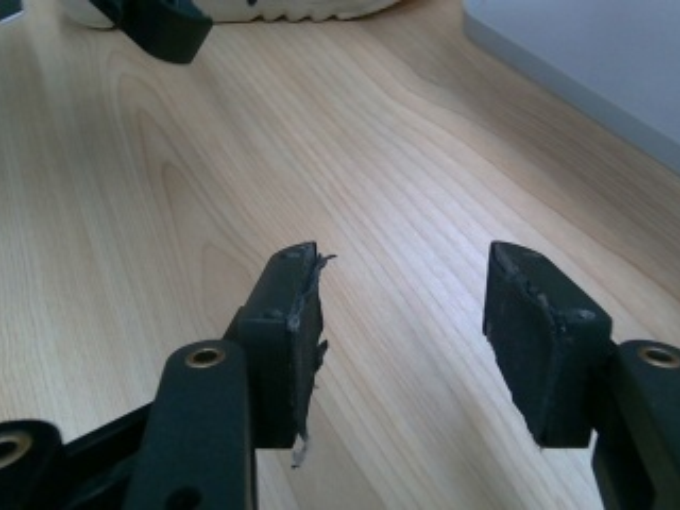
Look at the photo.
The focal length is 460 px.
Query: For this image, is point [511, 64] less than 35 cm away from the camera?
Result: Yes.
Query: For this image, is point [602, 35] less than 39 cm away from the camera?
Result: Yes.
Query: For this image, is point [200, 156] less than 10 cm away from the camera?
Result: No.
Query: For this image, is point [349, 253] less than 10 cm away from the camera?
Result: No.
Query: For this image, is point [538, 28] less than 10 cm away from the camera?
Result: No.
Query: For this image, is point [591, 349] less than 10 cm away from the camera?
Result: Yes.
